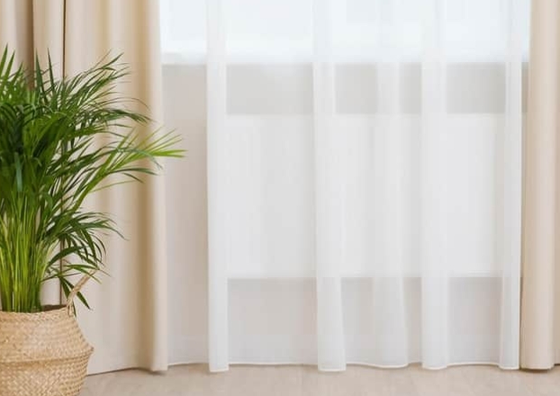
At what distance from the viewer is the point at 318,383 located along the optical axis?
2641 millimetres

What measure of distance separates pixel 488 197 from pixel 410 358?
0.53 metres

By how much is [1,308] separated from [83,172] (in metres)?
0.42

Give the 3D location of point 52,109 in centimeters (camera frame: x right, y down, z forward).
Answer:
(-54, -21, 228)

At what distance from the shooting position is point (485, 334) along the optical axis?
286 cm

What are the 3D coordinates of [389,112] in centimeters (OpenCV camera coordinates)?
(32, -25, 279)

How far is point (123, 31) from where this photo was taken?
9.00 ft

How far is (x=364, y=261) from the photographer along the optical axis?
112 inches

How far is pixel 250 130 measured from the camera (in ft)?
9.28

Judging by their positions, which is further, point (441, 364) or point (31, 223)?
point (441, 364)

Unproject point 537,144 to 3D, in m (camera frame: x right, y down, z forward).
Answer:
(0.73, -0.15, 2.71)

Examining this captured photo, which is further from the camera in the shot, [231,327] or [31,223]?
[231,327]

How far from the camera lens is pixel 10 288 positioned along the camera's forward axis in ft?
7.75

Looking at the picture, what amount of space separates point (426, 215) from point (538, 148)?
37 cm

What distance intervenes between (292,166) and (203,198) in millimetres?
282

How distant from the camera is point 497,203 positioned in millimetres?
2819

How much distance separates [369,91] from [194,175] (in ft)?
1.89

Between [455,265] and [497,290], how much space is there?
15 centimetres

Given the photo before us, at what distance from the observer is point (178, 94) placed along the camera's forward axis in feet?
9.28

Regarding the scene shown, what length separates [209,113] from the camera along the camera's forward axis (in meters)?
2.72
